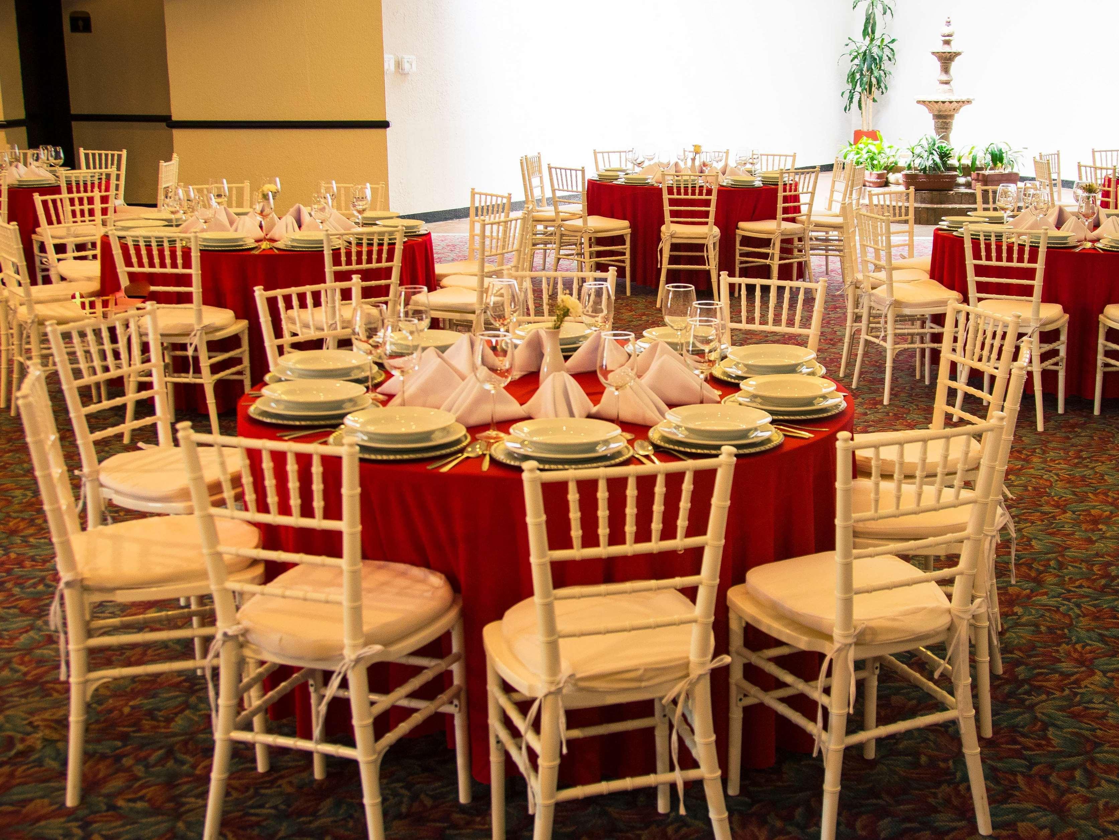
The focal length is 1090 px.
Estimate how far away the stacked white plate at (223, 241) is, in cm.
537.5
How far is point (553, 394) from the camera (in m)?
2.72
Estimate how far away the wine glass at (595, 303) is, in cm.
309.6
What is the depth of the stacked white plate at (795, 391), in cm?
281.8
